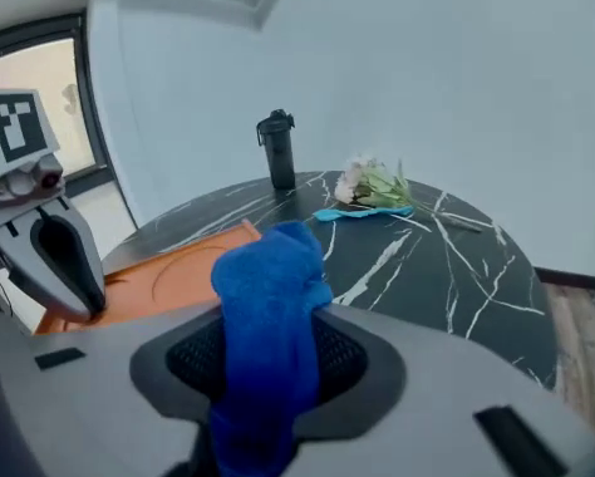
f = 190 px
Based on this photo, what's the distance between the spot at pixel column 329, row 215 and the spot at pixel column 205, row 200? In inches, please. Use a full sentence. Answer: Measured in 3D, the distance from the spot at pixel column 329, row 215 to the spot at pixel column 205, row 200 is 16.0in.
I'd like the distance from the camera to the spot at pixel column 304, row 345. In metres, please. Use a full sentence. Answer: The camera is separated from the spot at pixel column 304, row 345 by 0.093m.
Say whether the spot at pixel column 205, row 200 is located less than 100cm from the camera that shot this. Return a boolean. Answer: True
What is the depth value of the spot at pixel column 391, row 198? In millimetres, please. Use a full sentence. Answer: The spot at pixel column 391, row 198 appears at a camera distance of 336mm.
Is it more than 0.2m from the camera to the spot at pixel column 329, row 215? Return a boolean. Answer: True
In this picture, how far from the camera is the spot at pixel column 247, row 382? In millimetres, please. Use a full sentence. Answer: The camera is separated from the spot at pixel column 247, row 382 by 87mm.
